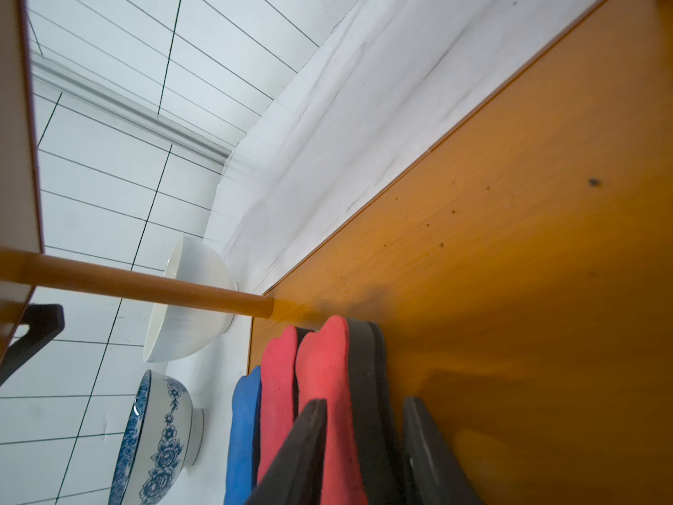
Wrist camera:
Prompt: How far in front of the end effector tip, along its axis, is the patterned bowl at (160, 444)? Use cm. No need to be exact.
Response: 9 centimetres

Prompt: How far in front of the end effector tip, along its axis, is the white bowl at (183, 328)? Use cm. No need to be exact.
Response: 14 centimetres

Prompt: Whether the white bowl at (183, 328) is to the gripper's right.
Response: no

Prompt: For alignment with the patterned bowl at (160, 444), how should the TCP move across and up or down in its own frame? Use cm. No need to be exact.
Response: left: 18 centimetres, then down: 16 centimetres

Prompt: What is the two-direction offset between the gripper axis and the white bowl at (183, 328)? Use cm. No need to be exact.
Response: left: 17 centimetres, then down: 9 centimetres

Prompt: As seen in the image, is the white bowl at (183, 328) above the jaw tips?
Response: yes

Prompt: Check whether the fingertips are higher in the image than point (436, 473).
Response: yes

